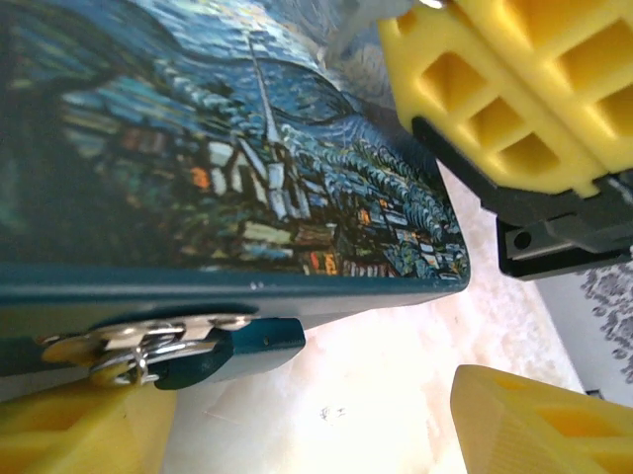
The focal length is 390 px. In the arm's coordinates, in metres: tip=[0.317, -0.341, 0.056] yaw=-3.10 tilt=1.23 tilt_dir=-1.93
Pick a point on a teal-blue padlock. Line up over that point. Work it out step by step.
Teal-blue padlock: at (223, 350)
Spot straight below the gripper: (209, 404)
Error right in the image ~ -0.031 m, after correcting for the viewing angle (in raw pixels, the point is right of the landing spot)
Error up in the image ~ -0.002 m
Image right, in the arm's axes = (cos(yaw), sin(yaw)) = (cos(-3.10), sin(-3.10)) = (-0.999, -0.042)
Image up, in the arm's axes = (-sin(yaw), cos(yaw)) = (0.042, -0.999)
Move = error right * image right + error up * image up = -0.031 * (-0.999, -0.042) + (-0.002) * (0.042, -0.999) = (0.031, 0.003) m
Target = tip + move = (0.317, -0.341) + (0.031, 0.003) = (0.348, -0.338) m
Length of the move = sqrt(0.031**2 + 0.003**2) = 0.031 m
Already lined up (within 0.02 m)? 0.031 >= 0.02, so no
